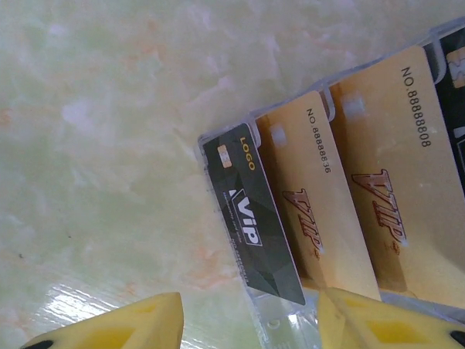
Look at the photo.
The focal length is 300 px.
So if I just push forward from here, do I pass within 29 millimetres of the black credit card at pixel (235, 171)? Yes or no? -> Yes.
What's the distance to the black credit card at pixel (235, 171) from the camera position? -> 145 millimetres.
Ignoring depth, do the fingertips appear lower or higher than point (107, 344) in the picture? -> Higher.
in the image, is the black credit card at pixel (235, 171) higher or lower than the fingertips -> Higher.
